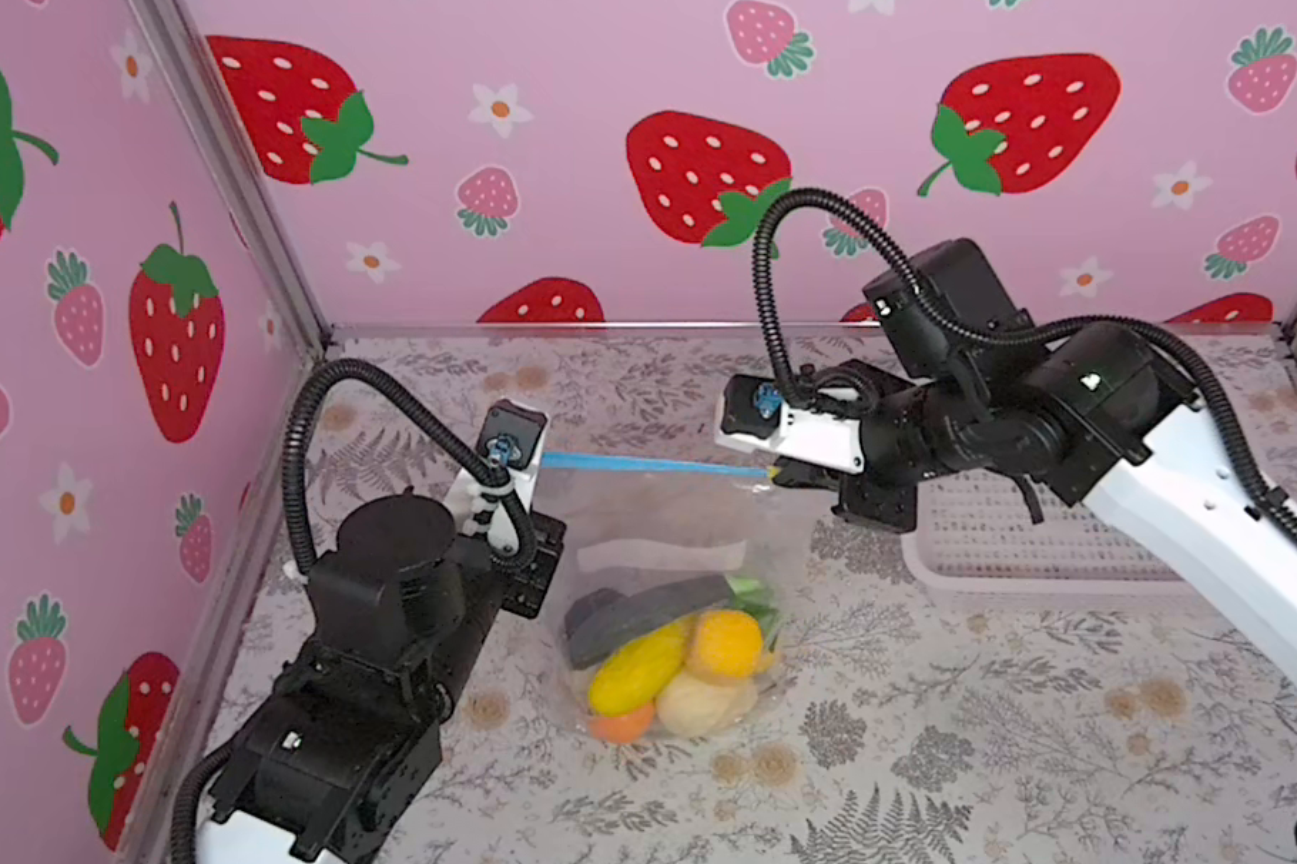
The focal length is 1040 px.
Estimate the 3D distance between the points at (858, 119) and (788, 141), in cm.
7.6
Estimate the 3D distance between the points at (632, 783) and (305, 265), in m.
0.707
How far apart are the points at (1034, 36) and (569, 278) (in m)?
0.574
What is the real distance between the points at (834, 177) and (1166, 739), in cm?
64.6
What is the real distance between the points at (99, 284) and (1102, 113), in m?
0.951
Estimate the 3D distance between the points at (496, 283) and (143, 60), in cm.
41.3
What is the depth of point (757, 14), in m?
0.982
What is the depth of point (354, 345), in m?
1.242
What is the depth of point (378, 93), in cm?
104.9
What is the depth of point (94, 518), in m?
0.863
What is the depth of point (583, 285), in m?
1.229
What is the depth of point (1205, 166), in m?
1.112
